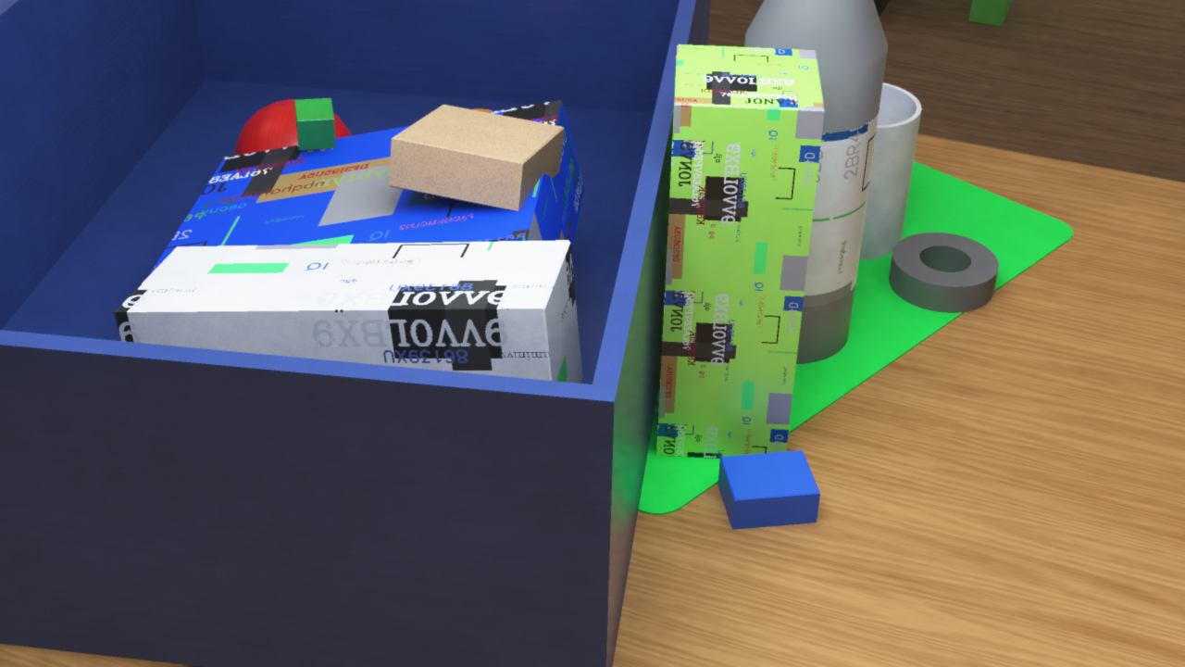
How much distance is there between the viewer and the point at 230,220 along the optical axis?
2.746 ft

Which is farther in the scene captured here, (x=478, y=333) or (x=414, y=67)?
(x=414, y=67)

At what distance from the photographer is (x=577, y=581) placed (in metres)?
0.622

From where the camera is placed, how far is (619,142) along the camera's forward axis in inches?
43.67

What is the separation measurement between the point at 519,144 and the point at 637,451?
0.175 metres

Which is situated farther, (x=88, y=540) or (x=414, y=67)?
(x=414, y=67)

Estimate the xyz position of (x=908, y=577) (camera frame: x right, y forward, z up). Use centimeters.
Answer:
(15.4, 73.9, -11.9)

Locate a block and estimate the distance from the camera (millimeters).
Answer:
(768,489), 761 millimeters

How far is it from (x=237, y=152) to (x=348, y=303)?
352mm

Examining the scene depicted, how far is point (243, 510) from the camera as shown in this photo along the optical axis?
24.60 inches

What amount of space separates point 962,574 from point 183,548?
0.369m

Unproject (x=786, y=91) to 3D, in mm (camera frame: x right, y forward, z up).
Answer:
(91, 708, 113)

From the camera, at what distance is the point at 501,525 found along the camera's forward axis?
61.0 centimetres

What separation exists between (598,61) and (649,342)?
0.441 metres

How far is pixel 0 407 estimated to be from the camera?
611 millimetres

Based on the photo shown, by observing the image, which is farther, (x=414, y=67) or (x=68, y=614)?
(x=414, y=67)

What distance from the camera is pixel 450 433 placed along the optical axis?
587 millimetres

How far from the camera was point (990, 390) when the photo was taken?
0.869 metres
